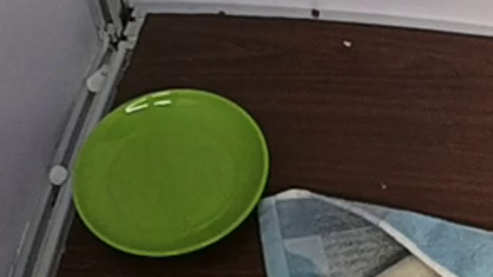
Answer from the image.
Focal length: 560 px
Query: Is the green plate near (x=171, y=171) narrow enough to fit between fingers that open to 11 inches?
Result: yes
Query: Say right or left: which way should the green plate near (x=171, y=171) move to be centred horizontally in this photo?
Result: right
